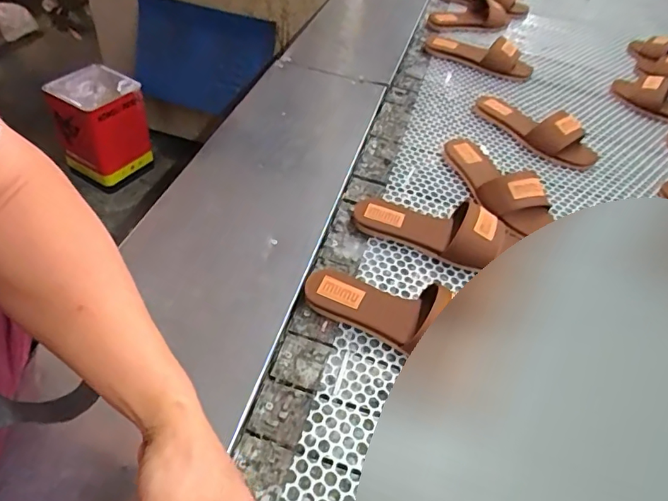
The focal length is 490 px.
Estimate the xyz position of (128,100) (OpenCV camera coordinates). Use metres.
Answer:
(-0.710, -0.518, 1.675)

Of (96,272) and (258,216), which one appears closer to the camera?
(96,272)

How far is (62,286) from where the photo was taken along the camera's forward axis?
32.6 centimetres

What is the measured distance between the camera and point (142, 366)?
1.130 ft

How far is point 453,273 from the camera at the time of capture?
2.324 ft

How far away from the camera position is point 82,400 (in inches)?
14.66

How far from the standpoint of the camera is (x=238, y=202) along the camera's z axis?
2.371ft

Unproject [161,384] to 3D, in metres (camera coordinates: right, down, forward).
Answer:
(-0.123, 0.096, 0.346)

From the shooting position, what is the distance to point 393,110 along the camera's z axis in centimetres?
101.5

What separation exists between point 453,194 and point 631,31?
1.253m

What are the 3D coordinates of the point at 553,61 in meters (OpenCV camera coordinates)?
(0.567, -0.489, 1.308)

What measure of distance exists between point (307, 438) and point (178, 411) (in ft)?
0.657

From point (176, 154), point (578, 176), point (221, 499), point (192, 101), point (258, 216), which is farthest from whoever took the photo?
point (176, 154)

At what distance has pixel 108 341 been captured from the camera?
339 millimetres

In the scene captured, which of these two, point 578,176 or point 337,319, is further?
point 578,176

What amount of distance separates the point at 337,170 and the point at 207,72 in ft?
3.896

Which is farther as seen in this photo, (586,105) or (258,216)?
(586,105)

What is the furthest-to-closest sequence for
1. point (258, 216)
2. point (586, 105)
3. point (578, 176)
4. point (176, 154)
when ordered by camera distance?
point (176, 154) → point (586, 105) → point (578, 176) → point (258, 216)

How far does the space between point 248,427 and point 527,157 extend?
72.0 cm

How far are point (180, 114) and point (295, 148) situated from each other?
122.2cm

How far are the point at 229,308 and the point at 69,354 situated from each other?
0.824ft

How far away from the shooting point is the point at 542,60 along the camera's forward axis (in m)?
1.331

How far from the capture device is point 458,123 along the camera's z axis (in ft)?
3.301
